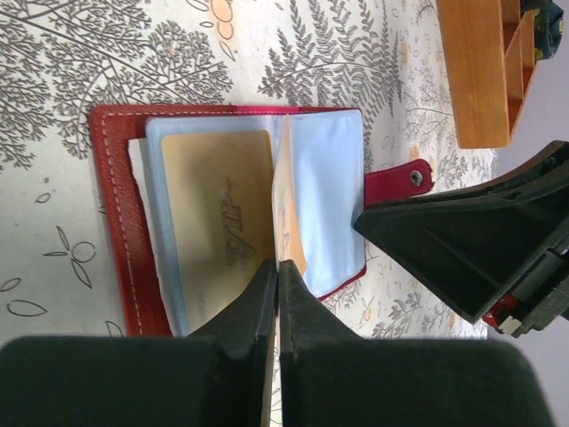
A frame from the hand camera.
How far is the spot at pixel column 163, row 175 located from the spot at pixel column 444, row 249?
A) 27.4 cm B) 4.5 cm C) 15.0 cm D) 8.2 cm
C)
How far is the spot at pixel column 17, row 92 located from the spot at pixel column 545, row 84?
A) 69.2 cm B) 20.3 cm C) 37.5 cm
A)
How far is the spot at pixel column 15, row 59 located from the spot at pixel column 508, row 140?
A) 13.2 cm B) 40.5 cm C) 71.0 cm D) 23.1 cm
B)
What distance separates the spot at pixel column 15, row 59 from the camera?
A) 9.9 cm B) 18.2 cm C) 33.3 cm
A)
